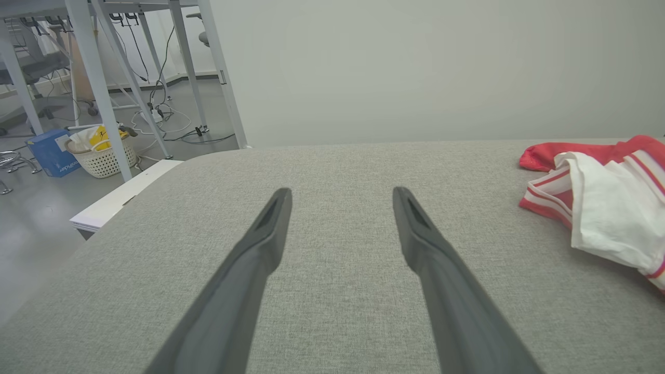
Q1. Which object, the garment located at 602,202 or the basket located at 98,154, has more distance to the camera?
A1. the basket

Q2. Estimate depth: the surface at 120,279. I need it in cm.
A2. approximately 24.0 centimeters

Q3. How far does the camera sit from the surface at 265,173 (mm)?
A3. approximately 379 millimeters

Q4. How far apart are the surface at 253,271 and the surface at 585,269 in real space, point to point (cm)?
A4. approximately 27.9 centimeters

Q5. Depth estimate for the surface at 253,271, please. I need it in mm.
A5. approximately 70 millimeters

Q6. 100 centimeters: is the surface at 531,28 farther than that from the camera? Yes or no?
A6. no

